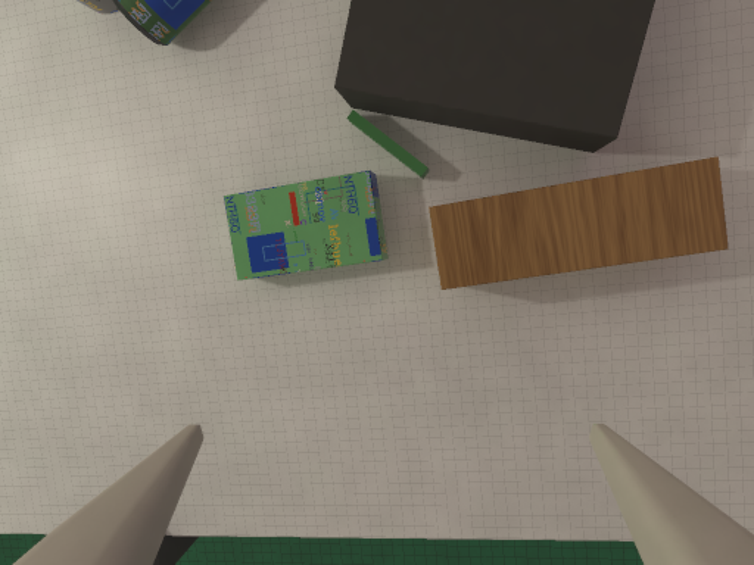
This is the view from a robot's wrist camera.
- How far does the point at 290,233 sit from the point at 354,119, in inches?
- 4 inches
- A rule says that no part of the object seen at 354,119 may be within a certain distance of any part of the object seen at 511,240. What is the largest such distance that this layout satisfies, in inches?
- 1 inch
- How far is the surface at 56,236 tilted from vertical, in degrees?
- 90 deg
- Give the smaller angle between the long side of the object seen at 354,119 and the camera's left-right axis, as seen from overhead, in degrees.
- 38 deg
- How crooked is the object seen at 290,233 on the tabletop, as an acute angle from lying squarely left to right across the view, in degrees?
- 8 deg
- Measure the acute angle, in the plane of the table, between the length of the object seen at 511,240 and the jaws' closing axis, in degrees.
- 9 deg
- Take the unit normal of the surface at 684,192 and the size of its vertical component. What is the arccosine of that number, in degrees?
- 0 deg
